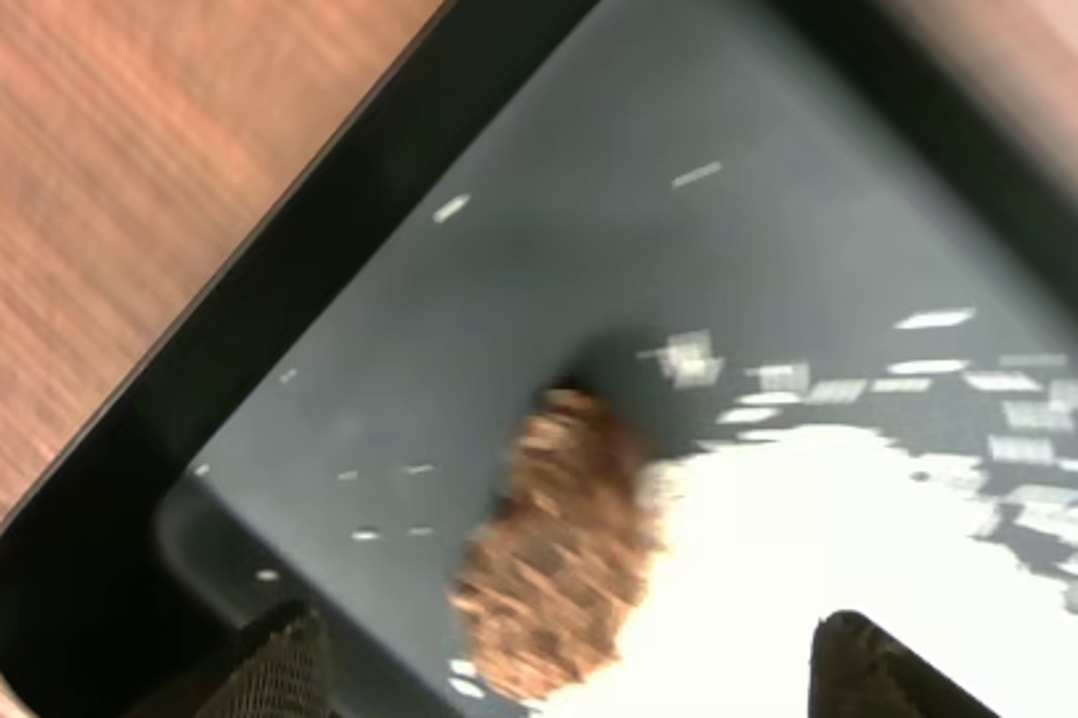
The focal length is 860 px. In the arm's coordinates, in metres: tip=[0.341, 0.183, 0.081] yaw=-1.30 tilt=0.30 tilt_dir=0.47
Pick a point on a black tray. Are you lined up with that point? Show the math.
Black tray: at (125, 565)
Spot straight below the gripper: (589, 460)
Gap right in the picture ≈ -0.099 m
Gap up in the picture ≈ -0.028 m
Picture right, in the arm's axes = (cos(yaw), sin(yaw)) = (cos(-1.30), sin(-1.30)) = (0.267, -0.964)
Picture up, in the arm's axes = (-sin(yaw), cos(yaw)) = (0.964, 0.267)
Move = gap right × picture right + gap up × picture up = -0.099 × (0.267, -0.964) + (-0.028) × (0.964, 0.267) = (-0.053, 0.088) m
Target = tip + move = (0.341, 0.183) + (-0.053, 0.088) = (0.288, 0.271) m
Distance to move = √((-0.053)² + 0.088²) = 0.103 m
Lined up (within 0.02 m)? 0.103 ≥ 0.02, so no
